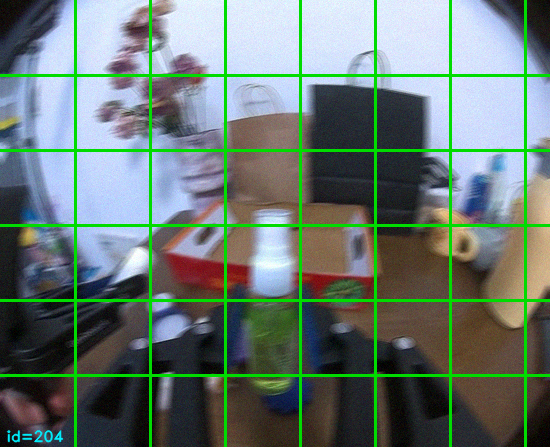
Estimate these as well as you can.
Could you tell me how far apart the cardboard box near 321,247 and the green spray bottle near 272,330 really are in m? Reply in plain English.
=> Looks like 0.334 metres.
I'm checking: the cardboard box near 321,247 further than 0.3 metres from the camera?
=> Yes.
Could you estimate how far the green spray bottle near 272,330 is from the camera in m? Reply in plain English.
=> 0.098 metres, roughly.
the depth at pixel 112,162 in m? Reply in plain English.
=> About 0.652 metres from the camera.
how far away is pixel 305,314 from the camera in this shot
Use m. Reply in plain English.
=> Roughly 0.090 metres from the viewpoint.
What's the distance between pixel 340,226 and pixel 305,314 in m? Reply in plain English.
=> The distance is about 0.390 metres.
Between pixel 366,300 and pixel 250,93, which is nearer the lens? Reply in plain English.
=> Going with pixel 366,300.
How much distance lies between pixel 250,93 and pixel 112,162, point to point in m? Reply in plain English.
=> About 0.636 metres, straight-line.
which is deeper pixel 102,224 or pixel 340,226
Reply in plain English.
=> Pixel 102,224 sits farther back.
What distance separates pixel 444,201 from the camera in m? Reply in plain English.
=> I'd say 0.371 metres.
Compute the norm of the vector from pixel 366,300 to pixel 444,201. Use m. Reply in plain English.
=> My estimate is 0.342 metres.
